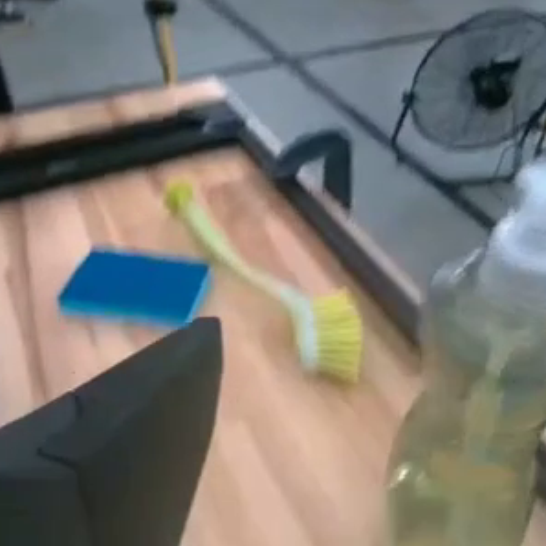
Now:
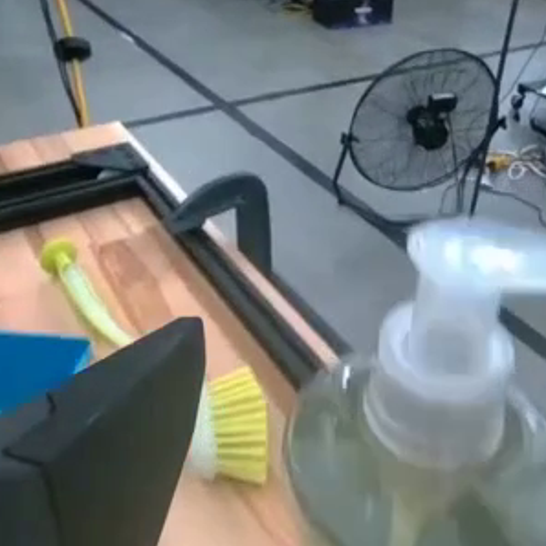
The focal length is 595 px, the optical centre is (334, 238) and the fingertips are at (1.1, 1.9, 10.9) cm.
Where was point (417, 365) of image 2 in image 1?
[516, 247]
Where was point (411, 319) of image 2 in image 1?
[514, 224]
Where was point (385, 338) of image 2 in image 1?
[495, 235]
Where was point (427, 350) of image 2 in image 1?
[524, 240]
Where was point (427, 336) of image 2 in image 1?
[525, 232]
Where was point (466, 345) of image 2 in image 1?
out of view
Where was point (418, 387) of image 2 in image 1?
[515, 260]
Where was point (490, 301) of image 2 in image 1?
out of view
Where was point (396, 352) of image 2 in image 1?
[502, 241]
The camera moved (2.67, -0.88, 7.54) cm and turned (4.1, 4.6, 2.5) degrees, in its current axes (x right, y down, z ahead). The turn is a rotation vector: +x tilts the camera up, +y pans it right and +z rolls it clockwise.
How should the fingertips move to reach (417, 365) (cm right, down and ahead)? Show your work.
Match in image 1: (516, 247)
Lens distortion: small
With the camera's turn undone = (516, 247) rotated by (-4.1, -4.6, -2.5) degrees = (467, 282)
Shift in y = 282 − 365 = -83 px
Pixels from centre = 282 − 238 = 44 px
Depth = (focal length × move down − pixels from centre × move ahead) / shift = (595 × (-0.88) − 44 × 7.54) / (-83) = (-523.6 − 331.76) / (-83) = -855.36 / (-83) = 10.3 cm
Right of the camera = (x − centre x) × depth / focal length = (417 − 334) × 10.3 / 595 = 1.4 cm
Down from the camera = (y − centre y) × depth / focal length = (365 − 238) × 10.3 / 595 = 2.2 cm
From the fingertips = (right, down, depth) − fingertips = (1.4, 2.2, 10.3) − (1.1, 1.9, 10.9) = (0.3, 0.3, -0.6) cm
Would closing now pinch that exact spot? yes
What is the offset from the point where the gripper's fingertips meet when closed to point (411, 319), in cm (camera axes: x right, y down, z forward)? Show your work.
Match in image 1: (514, 224)
Lens distortion: small
With the camera's turn undone = (514, 224) rotated by (-4.1, -4.6, -2.5) degrees = (463, 260)
Shift in y = 260 − 319 = -59 px
Pixels from centre = 260 − 238 = 22 px
Depth = (focal length × move down − pixels from centre × move ahead) / shift = (595 × (-0.88) − 22 × 7.54) / (-59) = (-523.6 − 165.88) / (-59) = -689.48 / (-59) = 11.7 cm
Right of the camera = (x − centre x) × depth / focal length = (411 − 334) × 11.7 / 595 = 1.5 cm
Down from the camera = (y − centre y) × depth / focal length = (319 − 238) × 11.7 / 595 = 1.6 cm
From the fingertips = (right, down, depth) − fingertips = (1.5, 1.6, 11.7) − (1.1, 1.9, 10.9) = (0.4, -0.3, 0.8) cm
Would closing now pinch that exact spot? maybe
